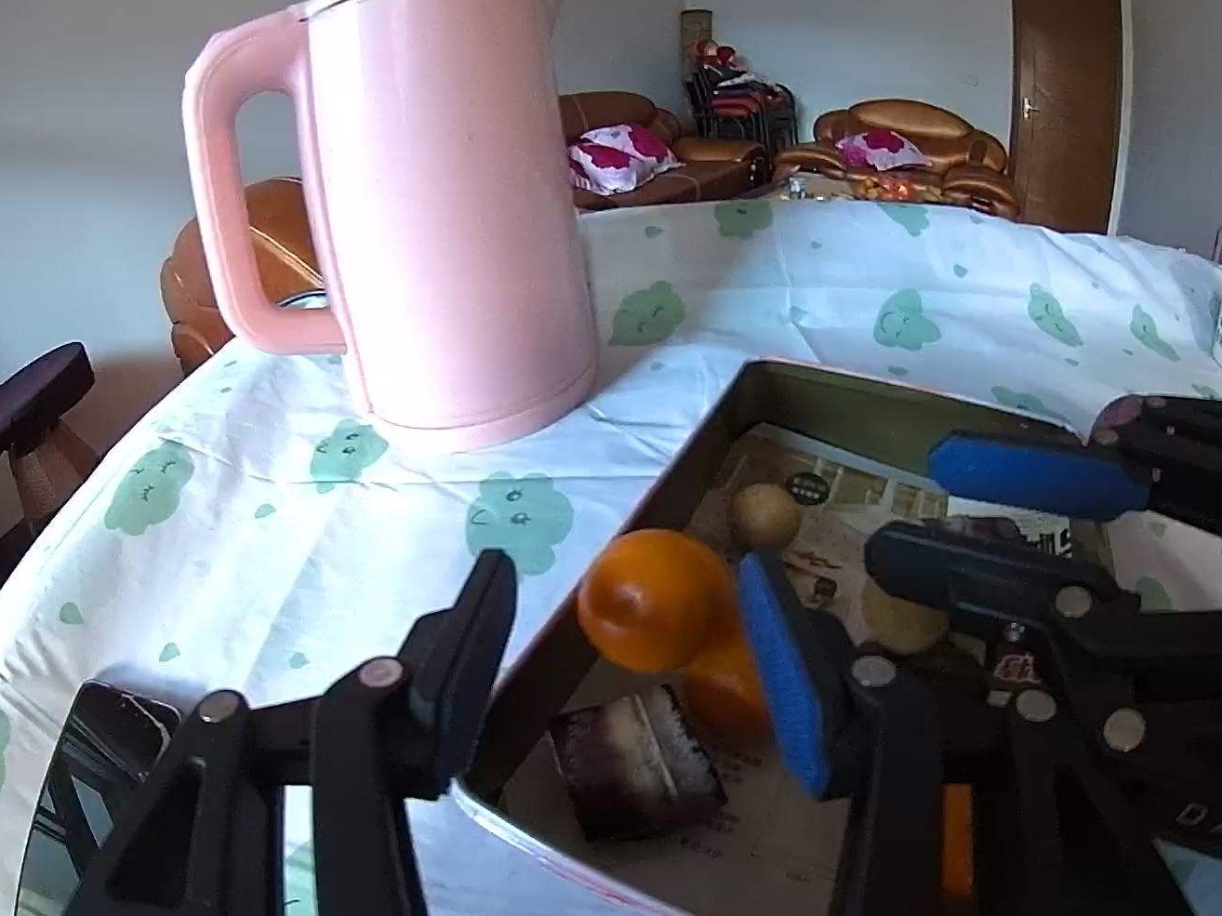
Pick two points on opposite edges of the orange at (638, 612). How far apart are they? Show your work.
Physical size ≈ 3.4 cm
Endpoints: (599, 651), (707, 546)
Apparent size = √((707 - 599)² + (651 - 546)²) = 151 px
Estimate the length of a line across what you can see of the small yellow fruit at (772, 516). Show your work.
Physical size ≈ 2.6 cm
Endpoints: (727, 515), (800, 518)
Apparent size = √((800 - 727)² + (518 - 515)²) = 73 px
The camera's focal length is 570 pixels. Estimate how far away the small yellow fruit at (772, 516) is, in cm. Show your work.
Distance from the camera = focal length × physical size / apparent size = 570 × 2.6 / 73 = 20.3 cm
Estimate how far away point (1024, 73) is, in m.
2.70
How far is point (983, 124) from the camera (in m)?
3.06
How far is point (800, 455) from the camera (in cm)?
24.2
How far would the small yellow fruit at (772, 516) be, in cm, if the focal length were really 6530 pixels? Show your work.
Distance from the camera = focal length × physical size / apparent size = 6530 × 2.6 / 73 = 232.6 cm
